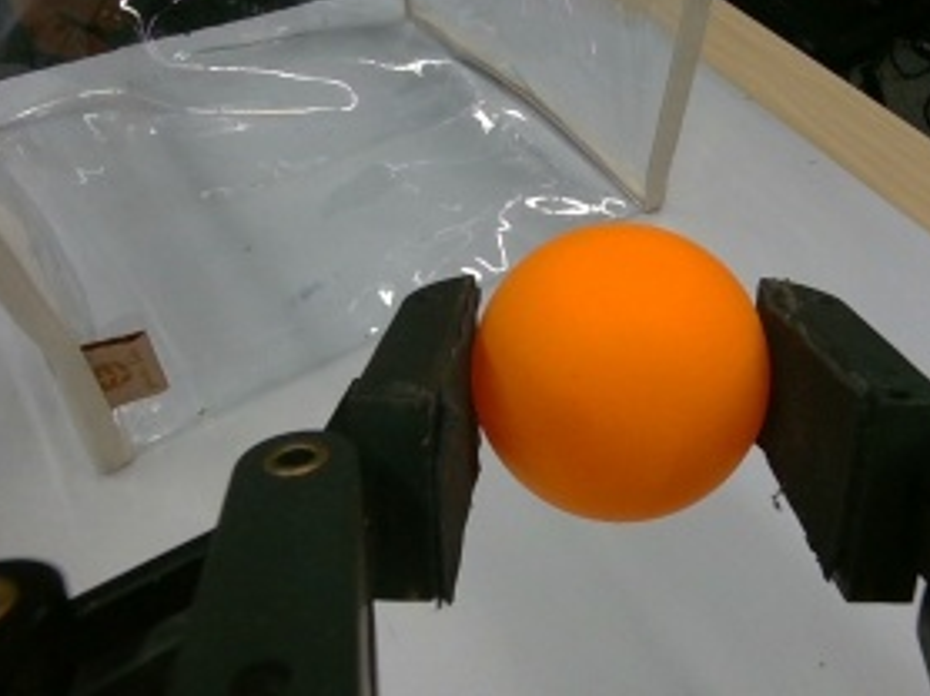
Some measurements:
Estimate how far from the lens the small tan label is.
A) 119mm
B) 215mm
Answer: B) 215mm
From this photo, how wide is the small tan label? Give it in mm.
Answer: 17mm
